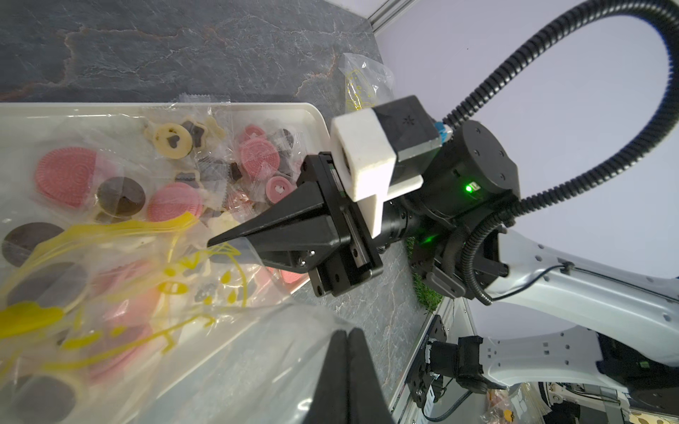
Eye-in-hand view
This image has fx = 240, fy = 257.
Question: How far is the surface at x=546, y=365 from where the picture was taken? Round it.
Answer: ~33 cm

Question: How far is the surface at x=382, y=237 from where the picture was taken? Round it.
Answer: ~18 cm

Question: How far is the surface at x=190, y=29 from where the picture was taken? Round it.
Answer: ~28 cm

